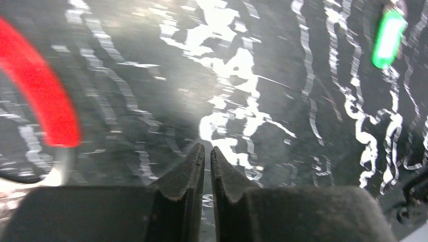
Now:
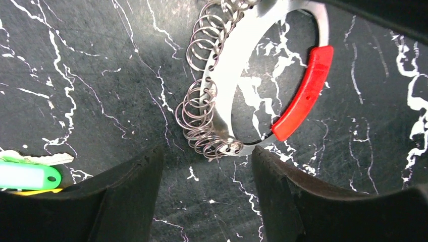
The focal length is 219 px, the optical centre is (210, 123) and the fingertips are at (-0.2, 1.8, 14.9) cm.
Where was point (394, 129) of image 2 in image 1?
[349, 160]
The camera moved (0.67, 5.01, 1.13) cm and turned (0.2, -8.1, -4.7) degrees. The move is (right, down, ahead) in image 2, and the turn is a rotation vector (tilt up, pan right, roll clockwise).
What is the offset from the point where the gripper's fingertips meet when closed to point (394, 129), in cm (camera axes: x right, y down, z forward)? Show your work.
Match in image 1: (349, 160)
Lens distortion: small
Corrected for the turn = (349, 160) rotated by (-0.2, 8.1, 4.7) degrees = (393, 179)
Shift in y = 179 − 129 = 50 px
Pixels from centre = 179 − 123 = 56 px
Depth = (focal length × move down − pixels from centre × move ahead) ÷ shift = (219 × 5.01 − 56 × 1.13) ÷ 50 = (1097.19 − 63.28) ÷ 50 = 1033.91 ÷ 50 = 20.7 cm
Right of the camera ≈ 17.7 cm
Down from the camera ≈ 0.6 cm
From the fingertips = (right, down, depth) − fingertips = (17.7, 0.6, 20.7) − (-0.2, 1.8, 14.9) = (17.9, -1.2, 5.8) cm
Would the fingertips close on that exact spot? no
